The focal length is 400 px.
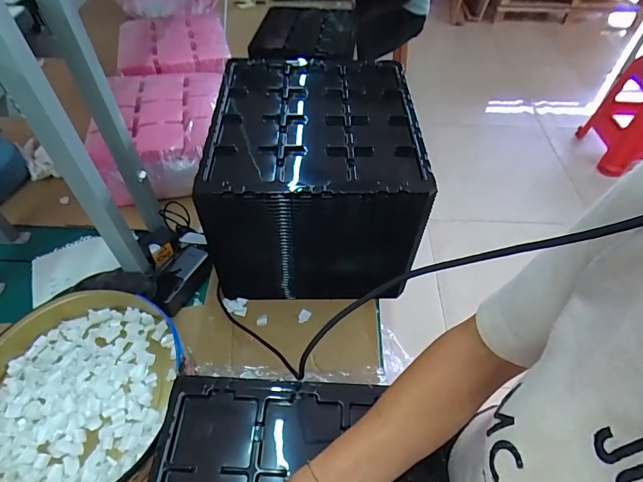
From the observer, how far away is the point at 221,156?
60.6 centimetres

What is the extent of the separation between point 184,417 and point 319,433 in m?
0.25

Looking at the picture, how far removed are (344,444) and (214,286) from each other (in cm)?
41.4

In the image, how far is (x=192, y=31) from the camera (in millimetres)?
1132

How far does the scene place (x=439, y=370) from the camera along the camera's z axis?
15.70 inches

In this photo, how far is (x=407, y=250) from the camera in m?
0.66

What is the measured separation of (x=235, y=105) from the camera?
728mm

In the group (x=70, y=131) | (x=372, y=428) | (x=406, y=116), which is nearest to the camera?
(x=372, y=428)

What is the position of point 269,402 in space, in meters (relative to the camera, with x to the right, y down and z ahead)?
(-0.065, 0.204, 0.509)

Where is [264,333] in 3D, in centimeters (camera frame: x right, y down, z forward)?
(-10.0, 16.5, 71.4)

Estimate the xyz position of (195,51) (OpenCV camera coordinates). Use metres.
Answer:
(-0.332, -0.503, 1.063)

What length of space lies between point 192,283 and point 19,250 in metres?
0.38

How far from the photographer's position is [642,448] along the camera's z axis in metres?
0.20

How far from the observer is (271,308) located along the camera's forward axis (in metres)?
0.74

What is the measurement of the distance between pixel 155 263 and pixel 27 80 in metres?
0.39

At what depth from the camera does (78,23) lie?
51.1 cm

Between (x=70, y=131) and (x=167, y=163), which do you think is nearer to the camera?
(x=70, y=131)

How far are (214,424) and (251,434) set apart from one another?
0.05 m

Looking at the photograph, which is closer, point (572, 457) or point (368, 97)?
point (572, 457)

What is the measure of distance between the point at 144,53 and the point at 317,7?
745 millimetres

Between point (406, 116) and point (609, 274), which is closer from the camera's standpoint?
point (609, 274)

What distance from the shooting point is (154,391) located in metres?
0.61

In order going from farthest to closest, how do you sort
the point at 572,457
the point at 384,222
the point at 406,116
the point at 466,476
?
the point at 406,116, the point at 384,222, the point at 466,476, the point at 572,457
